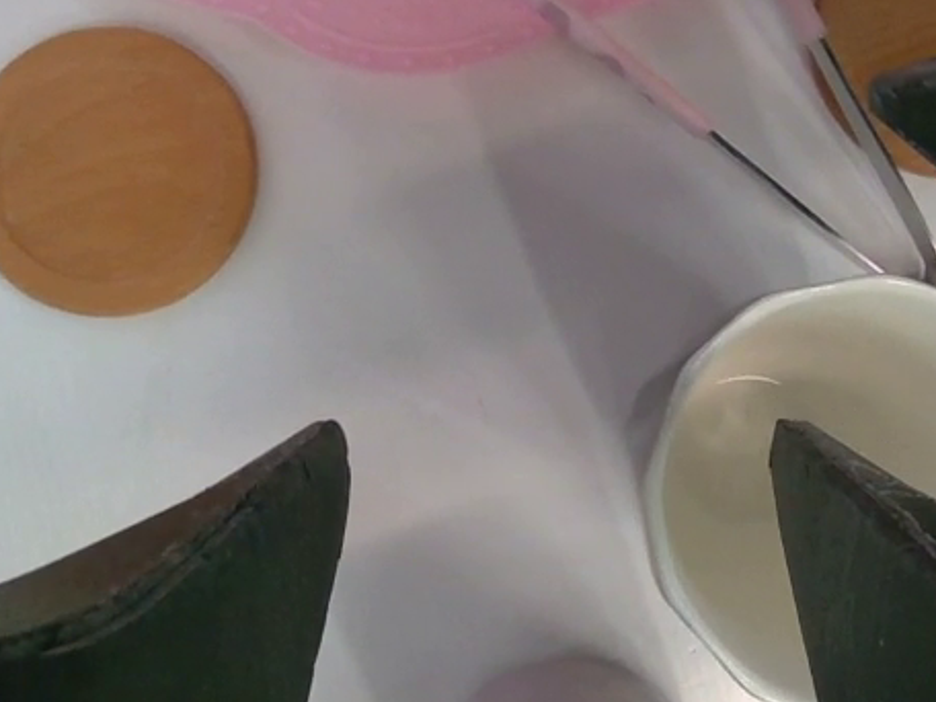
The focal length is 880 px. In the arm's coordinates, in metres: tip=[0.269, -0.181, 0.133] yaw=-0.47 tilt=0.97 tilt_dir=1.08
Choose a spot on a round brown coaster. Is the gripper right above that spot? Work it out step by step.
Round brown coaster: pixel (107, 148)
Spot straight below the gripper: (551, 424)
Offset right in the image ≈ -0.136 m
Offset up in the image ≈ 0.085 m
Image right, in the arm's axes = (cos(yaw), sin(yaw)) = (cos(-0.47), sin(-0.47)) = (0.892, -0.453)
Image up, in the arm's axes = (-sin(yaw), cos(yaw)) = (0.453, 0.892)
Move = offset right * image right + offset up * image up = -0.136 * (0.892, -0.453) + 0.085 * (0.453, 0.892) = (-0.083, 0.137) m
Target = tip + move = (0.269, -0.181) + (-0.083, 0.137) = (0.186, -0.044) m
Length of the move = sqrt((-0.083)^2 + 0.137^2) = 0.160 m
Lined up (within 0.02 m)? 0.160 >= 0.02, so no
